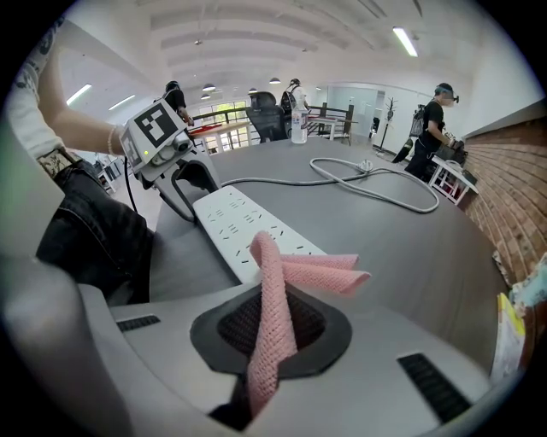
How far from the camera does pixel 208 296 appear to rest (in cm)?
12.7

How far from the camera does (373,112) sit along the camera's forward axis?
129.04 inches

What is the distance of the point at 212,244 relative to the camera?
181 millimetres

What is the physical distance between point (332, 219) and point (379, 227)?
0.290ft

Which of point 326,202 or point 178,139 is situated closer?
point 178,139

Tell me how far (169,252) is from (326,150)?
0.607 meters

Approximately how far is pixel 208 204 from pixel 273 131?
1503 millimetres

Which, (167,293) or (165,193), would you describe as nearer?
(167,293)

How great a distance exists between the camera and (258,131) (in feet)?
4.573

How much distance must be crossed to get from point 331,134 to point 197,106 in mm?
4736

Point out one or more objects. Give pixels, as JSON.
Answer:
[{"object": "pink mesh cloth", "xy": [275, 281]}]

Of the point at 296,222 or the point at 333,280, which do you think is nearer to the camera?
the point at 333,280

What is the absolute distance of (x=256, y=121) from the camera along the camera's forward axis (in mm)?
1271

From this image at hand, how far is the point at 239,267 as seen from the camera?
5.29 inches

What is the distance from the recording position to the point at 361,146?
3.522 meters

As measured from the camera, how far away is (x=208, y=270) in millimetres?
152

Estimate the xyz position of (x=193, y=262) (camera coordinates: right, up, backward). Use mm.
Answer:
(-117, -65, -159)

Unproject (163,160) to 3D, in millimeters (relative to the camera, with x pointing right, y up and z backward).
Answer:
(-175, 88, -154)
